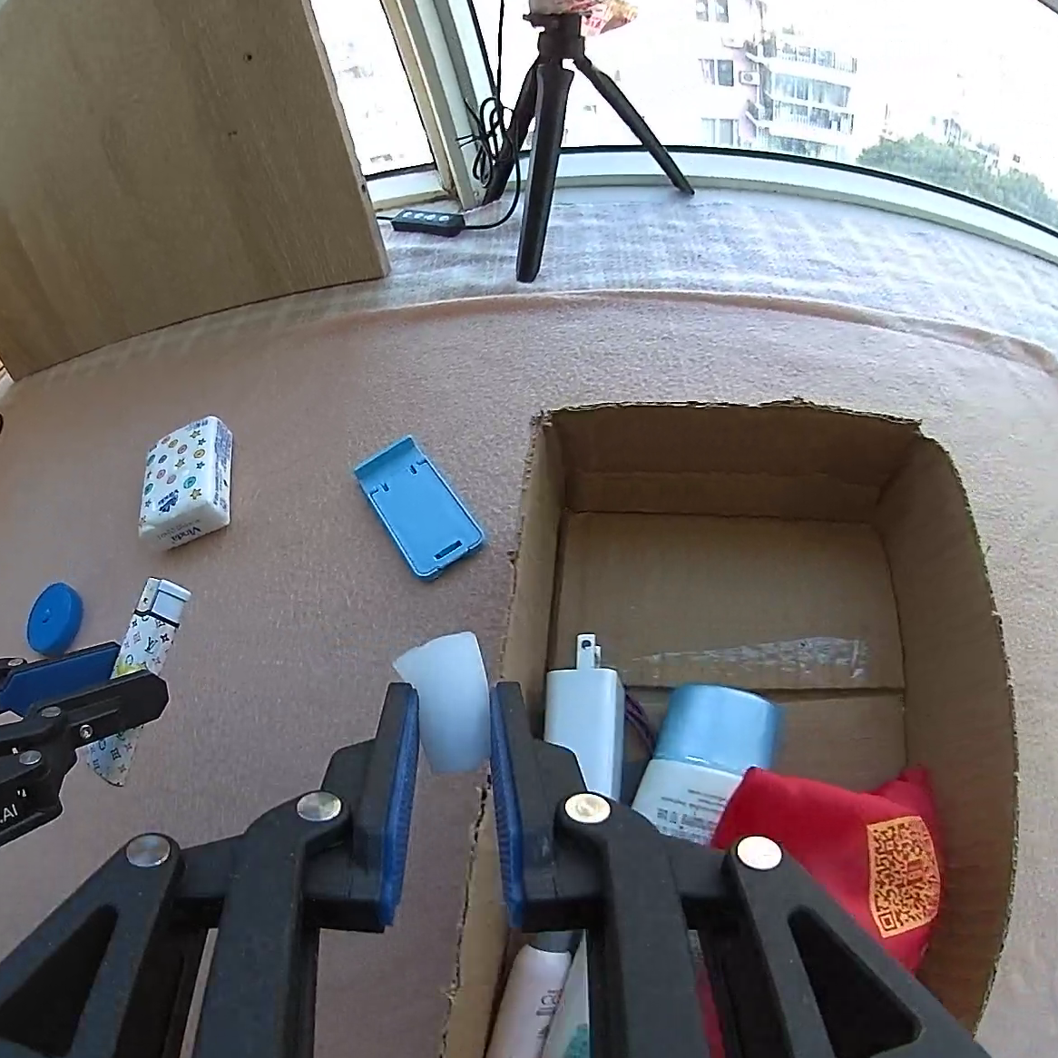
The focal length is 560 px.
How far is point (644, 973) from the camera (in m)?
0.047
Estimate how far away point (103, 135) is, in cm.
29.6
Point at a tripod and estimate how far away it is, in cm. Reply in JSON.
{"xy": [554, 117], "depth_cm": 27.5}
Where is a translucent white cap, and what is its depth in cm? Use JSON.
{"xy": [450, 698], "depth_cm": 12.0}
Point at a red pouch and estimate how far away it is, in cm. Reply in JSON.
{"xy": [840, 852], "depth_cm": 10.9}
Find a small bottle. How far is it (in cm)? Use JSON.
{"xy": [527, 1015], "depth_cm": 13.3}
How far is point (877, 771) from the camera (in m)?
0.158
